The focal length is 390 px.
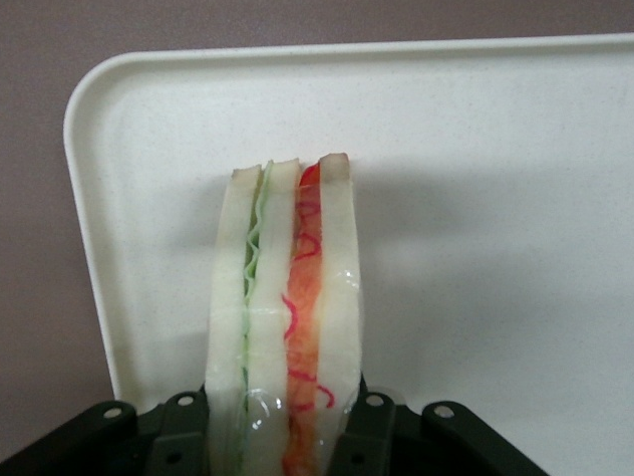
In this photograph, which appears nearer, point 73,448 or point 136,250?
point 73,448

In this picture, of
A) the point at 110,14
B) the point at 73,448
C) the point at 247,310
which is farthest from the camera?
the point at 110,14

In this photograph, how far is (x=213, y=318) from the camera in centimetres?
12.4

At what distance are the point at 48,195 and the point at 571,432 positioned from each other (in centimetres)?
28.3

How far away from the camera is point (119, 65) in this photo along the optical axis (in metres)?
0.150

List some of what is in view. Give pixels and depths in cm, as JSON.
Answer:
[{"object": "sandwich", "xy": [282, 327], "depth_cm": 11.9}]

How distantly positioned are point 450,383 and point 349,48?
0.163m

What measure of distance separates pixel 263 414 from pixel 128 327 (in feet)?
0.332

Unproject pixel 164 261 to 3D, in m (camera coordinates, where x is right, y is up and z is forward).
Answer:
(-0.069, -0.011, 0.176)

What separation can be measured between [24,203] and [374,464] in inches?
7.01

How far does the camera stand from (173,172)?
6.58 inches

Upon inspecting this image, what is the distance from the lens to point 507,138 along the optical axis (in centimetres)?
16.8

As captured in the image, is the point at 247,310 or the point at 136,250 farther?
the point at 136,250

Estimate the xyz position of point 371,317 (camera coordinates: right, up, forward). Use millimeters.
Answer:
(26, -38, 185)

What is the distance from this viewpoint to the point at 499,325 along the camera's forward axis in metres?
0.188

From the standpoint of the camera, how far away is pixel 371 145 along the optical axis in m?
0.167

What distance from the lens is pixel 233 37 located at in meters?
0.158

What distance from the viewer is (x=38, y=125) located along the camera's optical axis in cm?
16.4
